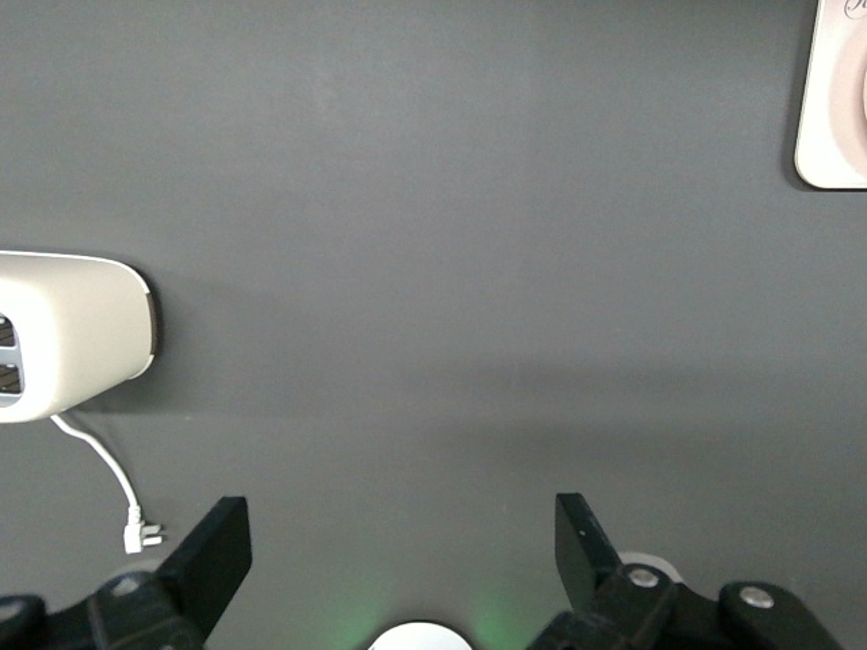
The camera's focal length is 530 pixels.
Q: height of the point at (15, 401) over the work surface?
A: About 6.4 in
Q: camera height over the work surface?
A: About 22.4 in
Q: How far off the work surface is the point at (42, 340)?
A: About 6.2 in
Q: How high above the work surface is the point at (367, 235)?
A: About 0.0 in
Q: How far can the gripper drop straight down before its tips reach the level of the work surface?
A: About 16.6 in
